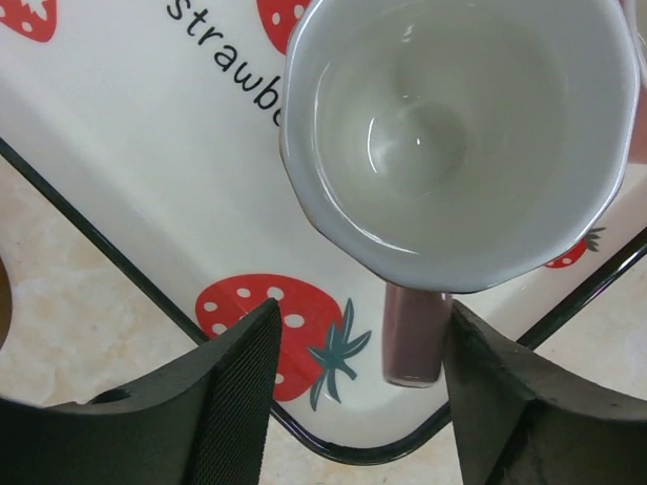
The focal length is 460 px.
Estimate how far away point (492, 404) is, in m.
0.092
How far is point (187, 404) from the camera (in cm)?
7.0
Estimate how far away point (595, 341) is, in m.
0.231
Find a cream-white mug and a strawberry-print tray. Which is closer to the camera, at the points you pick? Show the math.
Cream-white mug: at (530, 72), depth ≈ 11.1 cm
Strawberry-print tray: at (116, 91), depth ≈ 21.2 cm
Comparison: 11.1 < 21.2
Closer: cream-white mug
